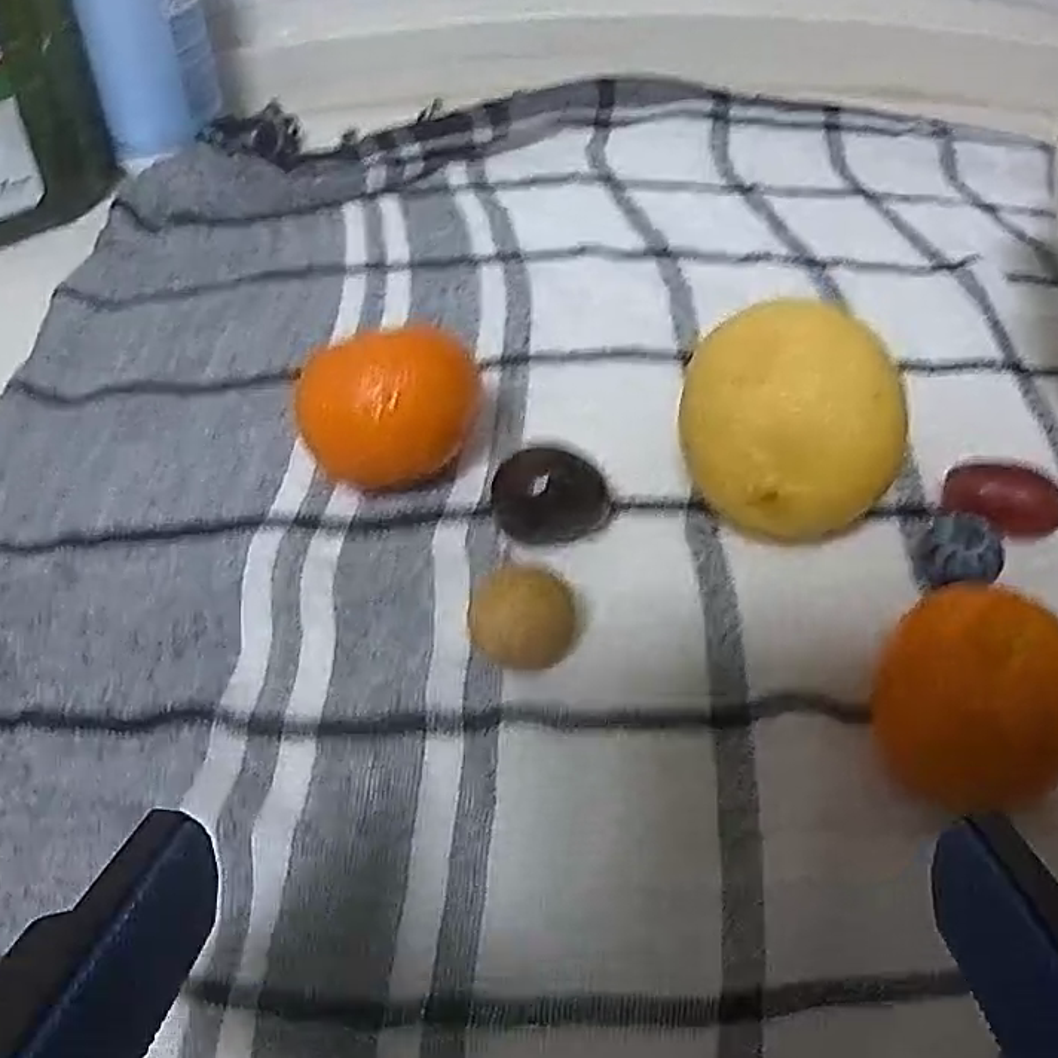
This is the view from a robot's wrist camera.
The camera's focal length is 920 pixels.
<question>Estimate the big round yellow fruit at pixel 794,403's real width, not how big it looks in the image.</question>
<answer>53 mm</answer>
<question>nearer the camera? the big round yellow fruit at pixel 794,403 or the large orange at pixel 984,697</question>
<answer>The large orange, it seems.</answer>
